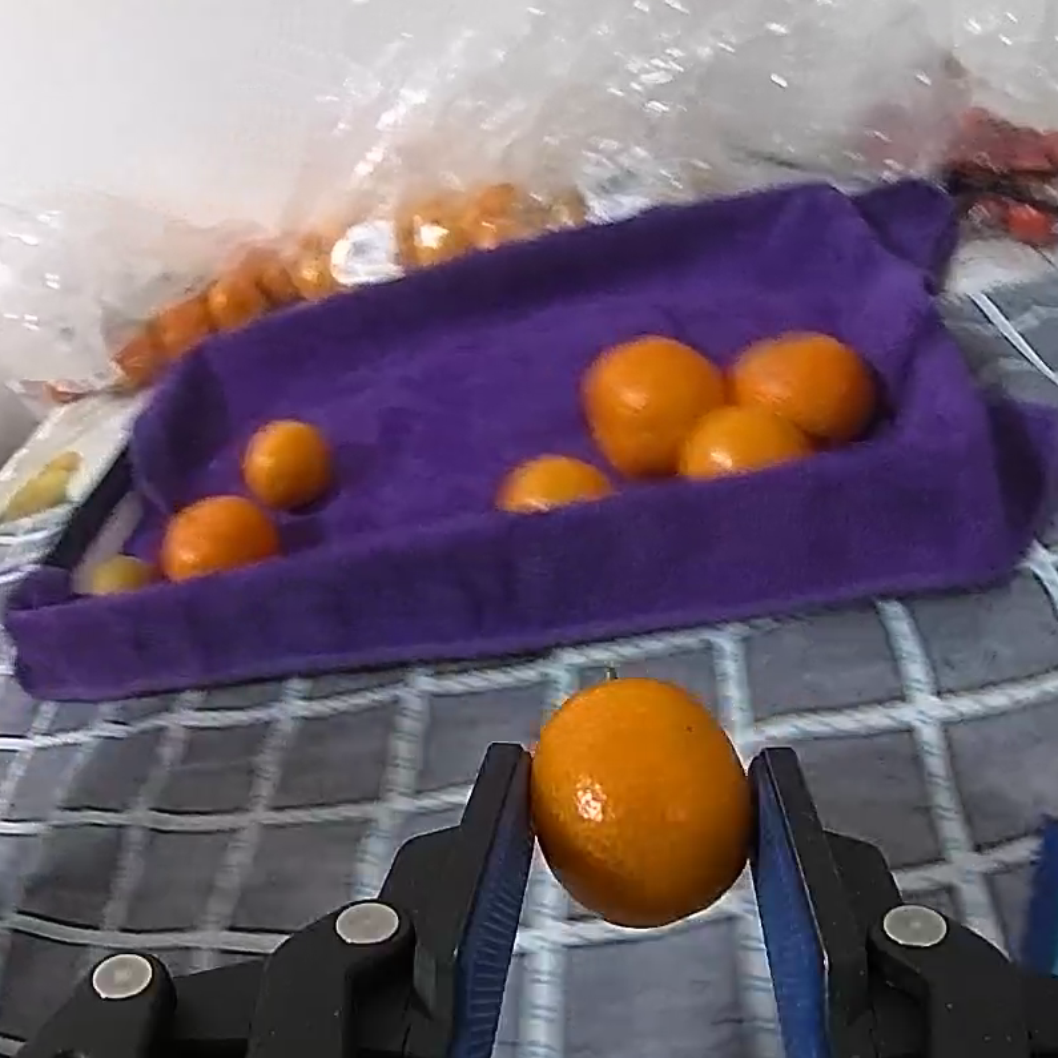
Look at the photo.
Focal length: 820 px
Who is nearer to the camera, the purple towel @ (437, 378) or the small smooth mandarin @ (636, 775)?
the small smooth mandarin
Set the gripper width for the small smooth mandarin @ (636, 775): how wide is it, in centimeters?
3.0 centimeters
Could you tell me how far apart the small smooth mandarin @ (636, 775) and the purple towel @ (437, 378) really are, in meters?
0.273 meters
